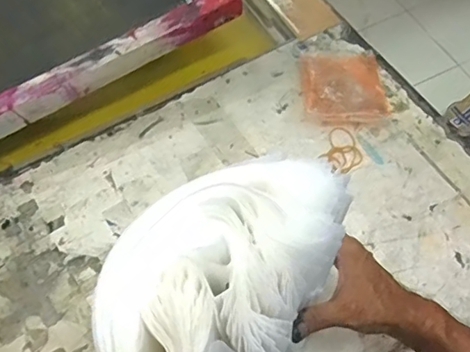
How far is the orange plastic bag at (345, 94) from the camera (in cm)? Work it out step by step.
Edge pixels: (301, 91), (385, 91)
Real size ≈ 11.4 cm
Size in pixels = 385 − 301 = 84 px
Focal length ≈ 520 px
Depth = focal length × real size / size in pixels = 520 × 11.4 / 84 = 70.6 cm
